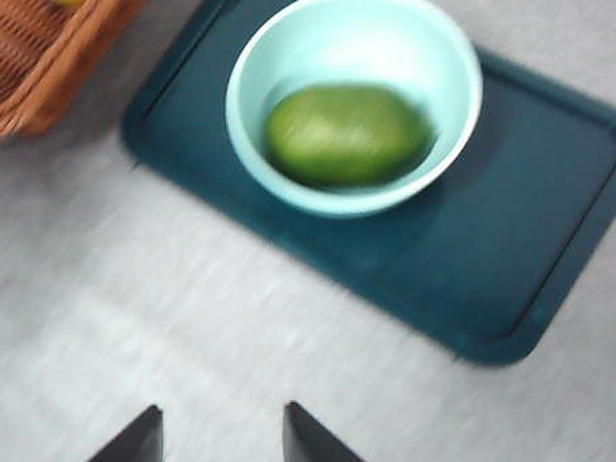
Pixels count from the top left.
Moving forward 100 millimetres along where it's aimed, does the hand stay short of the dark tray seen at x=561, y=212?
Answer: yes
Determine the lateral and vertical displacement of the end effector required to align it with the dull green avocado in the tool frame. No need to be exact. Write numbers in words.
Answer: right by sixty-one millimetres; up by thirty millimetres
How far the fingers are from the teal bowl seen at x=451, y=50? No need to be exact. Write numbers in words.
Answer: two hundred fifty-three millimetres
